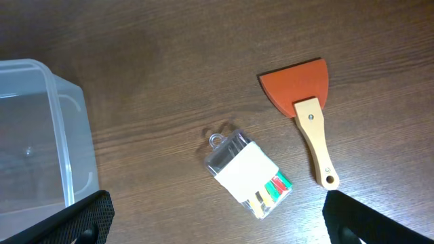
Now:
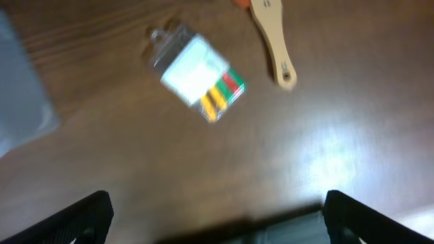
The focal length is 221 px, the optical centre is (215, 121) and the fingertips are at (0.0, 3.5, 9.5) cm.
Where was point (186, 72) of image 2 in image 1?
[239, 173]
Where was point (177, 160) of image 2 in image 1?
out of view
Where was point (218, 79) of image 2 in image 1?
[267, 181]
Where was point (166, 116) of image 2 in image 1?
[213, 211]
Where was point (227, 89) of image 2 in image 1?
[276, 190]
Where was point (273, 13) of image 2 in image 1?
[316, 125]
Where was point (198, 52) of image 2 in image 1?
[252, 156]
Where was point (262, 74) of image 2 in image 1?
[305, 174]
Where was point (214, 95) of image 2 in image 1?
[263, 196]
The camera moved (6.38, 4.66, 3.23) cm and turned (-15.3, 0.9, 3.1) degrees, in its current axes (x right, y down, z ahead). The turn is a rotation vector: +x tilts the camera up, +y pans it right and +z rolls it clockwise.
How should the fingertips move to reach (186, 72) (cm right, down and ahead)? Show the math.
Match in image 1: (239, 173)
Lens distortion: small
With the camera's turn undone = (239, 173) rotated by (15.3, -0.9, -3.1) degrees = (236, 112)
Parallax in x = 236 - 186 = 50 px
Pixels from centre = 236 - 215 = 21 px
Depth = (focal length · move right - pixels from centre · move ahead) / parallax = (221 · 6.38 - 21 · 3.23) / 50 = (1409.98 - 67.83) / 50 = 1342.15 / 50 = 26.8 cm
Right of the camera = (x - centre x) · depth / focal length = (186 - 215) · 26.8 / 221 = -3.5 cm
Down from the camera = (y - centre y) · depth / focal length = (72 - 121) · 26.8 / 221 = -5.9 cm
From the fingertips = (right, down, depth) - fingertips = (-3.5, -5.9, 26.8) - (0.0, 3.5, 9.5) = (-3.5, -9.4, 17.3) cm
Between the fingers? no
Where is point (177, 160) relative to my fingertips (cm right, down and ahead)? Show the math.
Match in image 1: out of view, so can't triangulate
Depth by eye ≈ 31.8 cm
Right of the camera = (x - centre x) · depth / focal length = (177 - 215) · 31.8 / 221 = -5.5 cm
Down from the camera = (y - centre y) · depth / focal length = (160 - 121) · 31.8 / 221 = 5.6 cm
From the fingertips = (right, down, depth) - fingertips = (-5.5, 5.6, 31.8) - (0.0, 3.5, 9.5) = (-5.5, 2.1, 22.3) cm
Between the fingers? no
